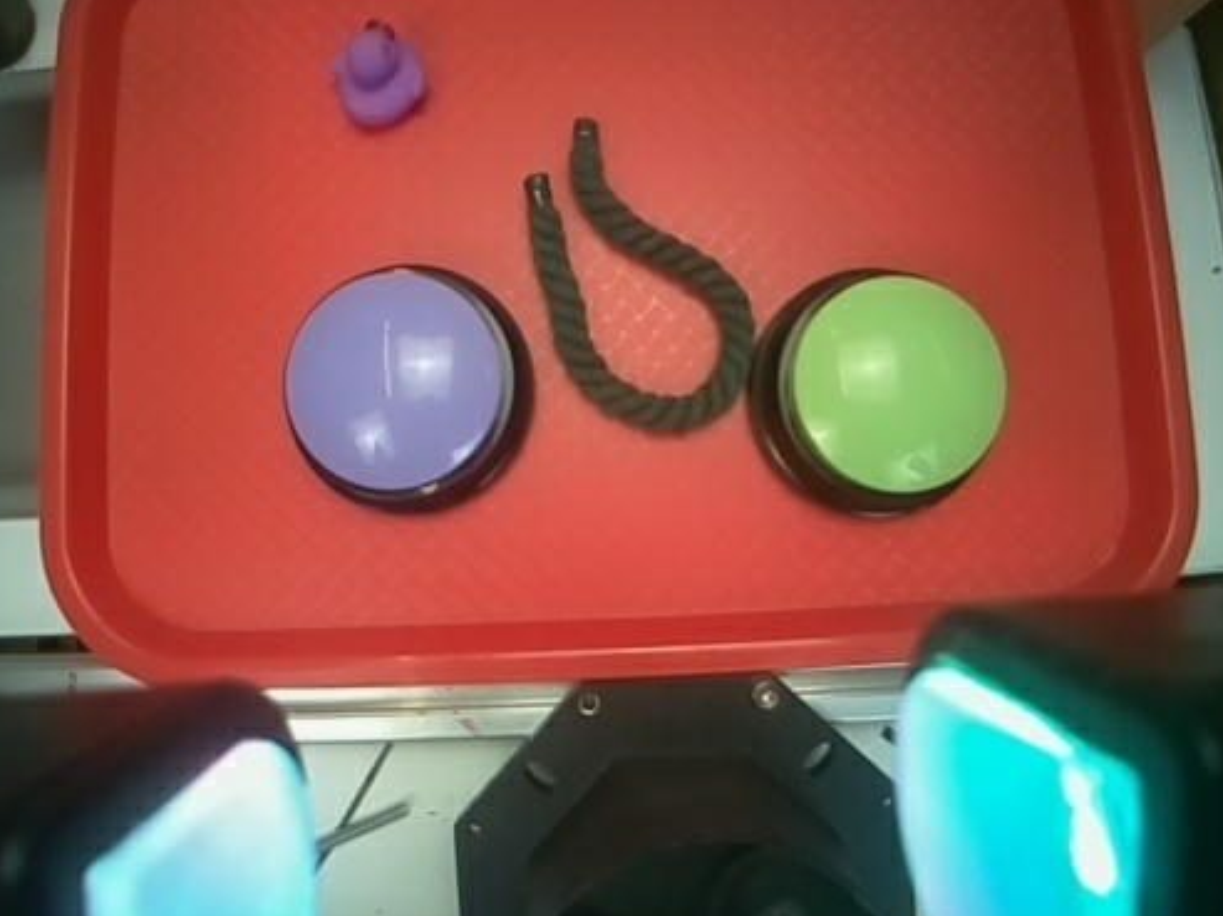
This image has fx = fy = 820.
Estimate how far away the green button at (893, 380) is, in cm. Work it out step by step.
True span ≈ 7.1 cm
Edge pixels: (821, 308), (976, 462)
Span in pixels = sqrt((976 - 821)^2 + (462 - 308)^2) = 218 px
Depth = focal length * true span / span in pixels = 820 * 7.1 / 218 = 26.7 cm
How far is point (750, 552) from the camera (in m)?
0.29
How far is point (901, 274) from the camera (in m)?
0.28
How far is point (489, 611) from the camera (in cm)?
29.0
